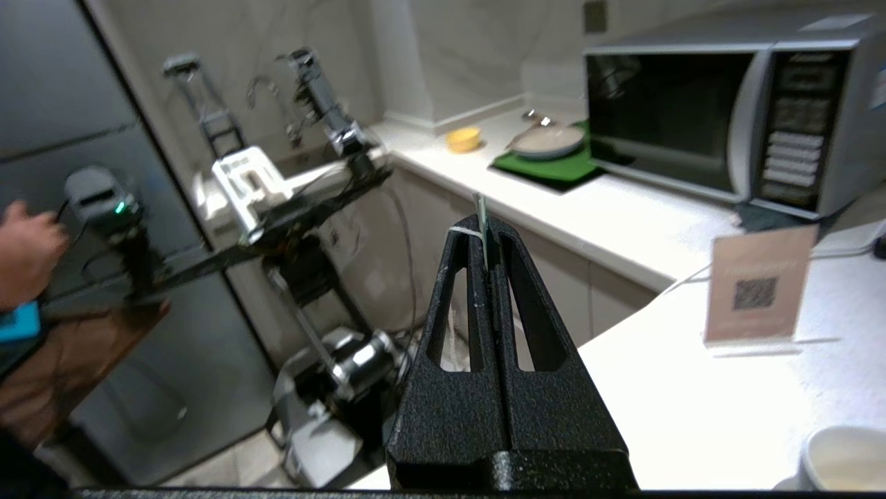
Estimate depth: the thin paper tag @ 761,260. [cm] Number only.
48.7
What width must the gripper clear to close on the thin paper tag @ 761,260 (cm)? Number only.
9.9
